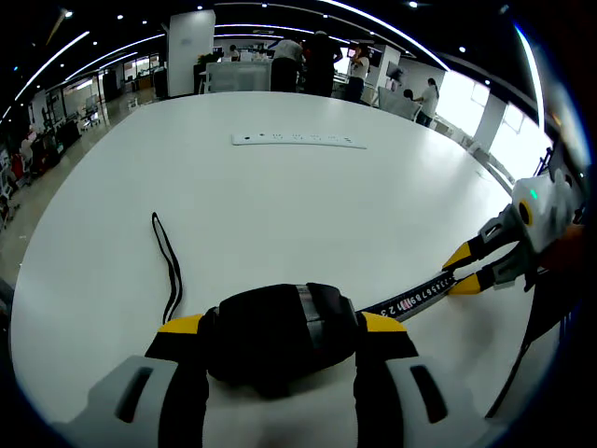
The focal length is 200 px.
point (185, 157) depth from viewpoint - 28.8 cm.
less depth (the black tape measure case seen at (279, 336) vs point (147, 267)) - The black tape measure case seen at (279, 336).
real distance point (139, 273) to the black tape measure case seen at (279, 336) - 16.4 cm.
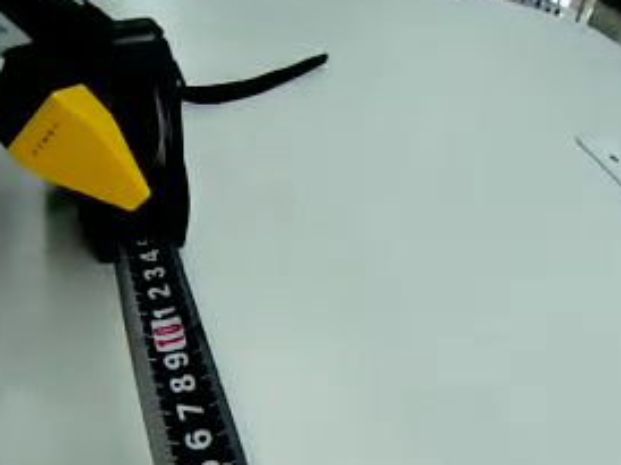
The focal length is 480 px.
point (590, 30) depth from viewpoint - 82.0 cm.
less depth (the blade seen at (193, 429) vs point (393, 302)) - The blade seen at (193, 429).
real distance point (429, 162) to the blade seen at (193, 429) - 20.3 cm.
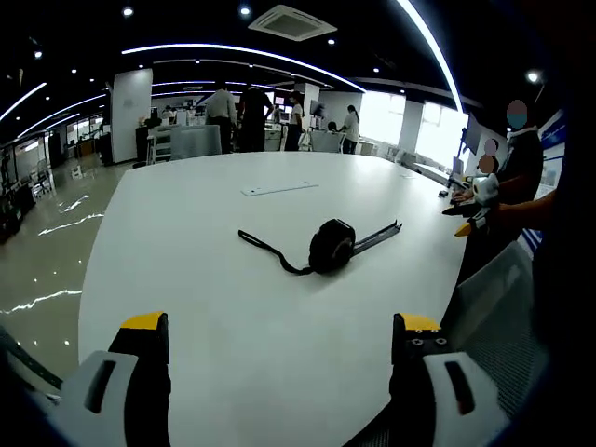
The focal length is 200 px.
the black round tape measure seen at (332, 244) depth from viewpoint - 32.6 cm.
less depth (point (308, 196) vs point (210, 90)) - Point (308, 196).
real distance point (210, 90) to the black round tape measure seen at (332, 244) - 757.5 cm.
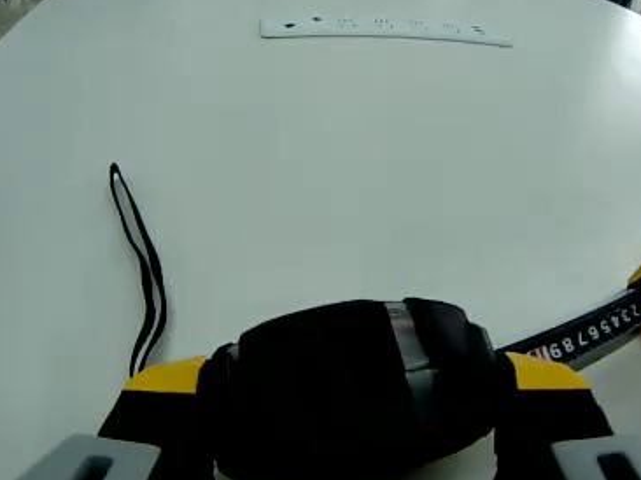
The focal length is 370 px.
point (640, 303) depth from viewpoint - 16.1 cm.
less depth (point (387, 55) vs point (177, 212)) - Point (177, 212).
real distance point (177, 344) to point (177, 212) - 7.6 cm.
